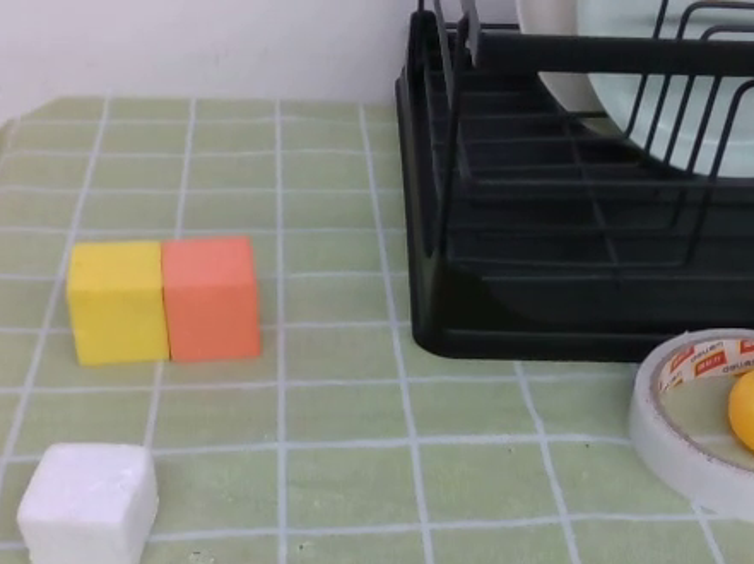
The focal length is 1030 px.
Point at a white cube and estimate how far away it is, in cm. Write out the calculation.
Position in the image: (89, 506)
Edges: (19, 506), (156, 513)
Size in the image = sqrt((156 - 19)**2 + (513 - 506)**2) = 137 px
Real size ~ 4.5 cm
Distance = focal length * real size / size in the image = 1030 * 4.5 / 137 = 33.8 cm
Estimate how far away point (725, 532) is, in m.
0.369
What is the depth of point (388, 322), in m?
0.471
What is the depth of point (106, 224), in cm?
53.3
